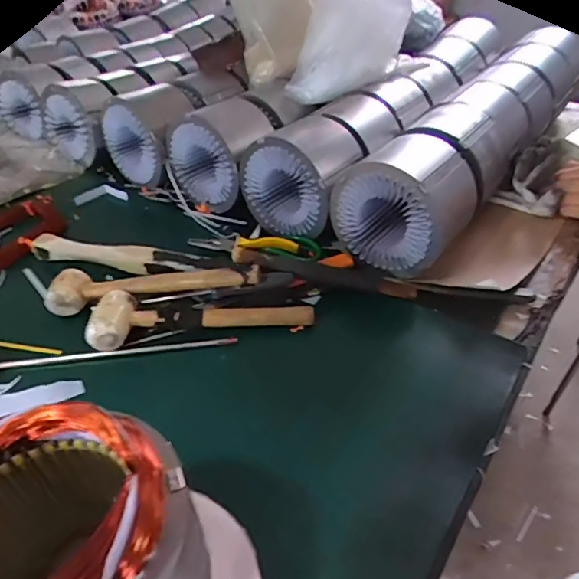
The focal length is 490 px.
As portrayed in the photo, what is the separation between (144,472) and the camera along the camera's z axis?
276mm

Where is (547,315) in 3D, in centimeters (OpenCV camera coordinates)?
(31.4, 3.2, 59.1)

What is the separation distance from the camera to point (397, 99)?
856mm

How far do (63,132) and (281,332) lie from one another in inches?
25.66

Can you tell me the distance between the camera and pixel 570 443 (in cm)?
132.8

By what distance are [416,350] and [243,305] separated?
0.213m

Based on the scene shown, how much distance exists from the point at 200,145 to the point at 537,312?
1.722 feet

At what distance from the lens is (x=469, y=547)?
111.9 centimetres

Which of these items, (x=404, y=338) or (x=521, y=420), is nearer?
(x=404, y=338)

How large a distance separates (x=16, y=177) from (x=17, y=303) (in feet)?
1.053

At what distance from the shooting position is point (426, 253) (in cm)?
59.5

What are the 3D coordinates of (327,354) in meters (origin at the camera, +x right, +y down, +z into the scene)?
(0.044, 0.076, 0.568)

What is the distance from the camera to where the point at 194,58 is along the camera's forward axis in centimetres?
105.3

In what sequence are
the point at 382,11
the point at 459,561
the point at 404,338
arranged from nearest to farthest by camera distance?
the point at 404,338, the point at 382,11, the point at 459,561

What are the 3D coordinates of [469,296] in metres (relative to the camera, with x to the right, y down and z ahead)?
(0.223, 0.008, 0.601)

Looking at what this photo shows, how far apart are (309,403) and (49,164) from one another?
0.715 m

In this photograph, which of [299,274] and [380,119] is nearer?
[299,274]

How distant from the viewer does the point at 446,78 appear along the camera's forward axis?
2.940 ft

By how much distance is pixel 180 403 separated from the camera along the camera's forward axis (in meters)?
0.530

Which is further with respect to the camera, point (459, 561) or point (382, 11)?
point (459, 561)

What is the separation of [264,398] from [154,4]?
1443mm

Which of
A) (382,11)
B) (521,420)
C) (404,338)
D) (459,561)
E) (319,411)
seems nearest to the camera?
(319,411)

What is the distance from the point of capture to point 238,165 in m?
0.729
